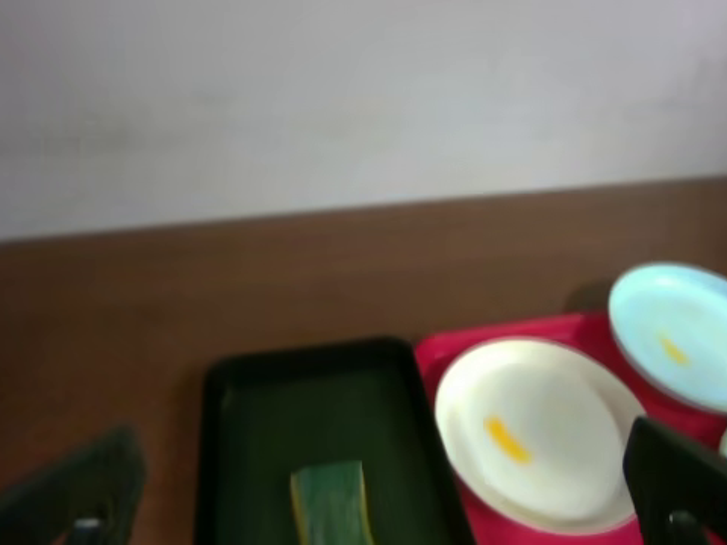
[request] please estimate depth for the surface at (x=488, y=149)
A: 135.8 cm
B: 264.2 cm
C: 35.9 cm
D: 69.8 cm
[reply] D
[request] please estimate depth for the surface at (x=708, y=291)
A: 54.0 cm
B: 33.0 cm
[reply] A
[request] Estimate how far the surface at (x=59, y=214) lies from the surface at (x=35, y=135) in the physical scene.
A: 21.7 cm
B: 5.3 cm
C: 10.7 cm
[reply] C
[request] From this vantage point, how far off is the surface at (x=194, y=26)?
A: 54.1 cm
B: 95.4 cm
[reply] A
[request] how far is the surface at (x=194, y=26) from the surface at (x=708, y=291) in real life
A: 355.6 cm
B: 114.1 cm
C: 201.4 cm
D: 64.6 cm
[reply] D
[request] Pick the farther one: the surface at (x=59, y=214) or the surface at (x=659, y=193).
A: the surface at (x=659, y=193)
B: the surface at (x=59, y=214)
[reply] A
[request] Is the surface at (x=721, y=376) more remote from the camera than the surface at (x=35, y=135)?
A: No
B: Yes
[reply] A
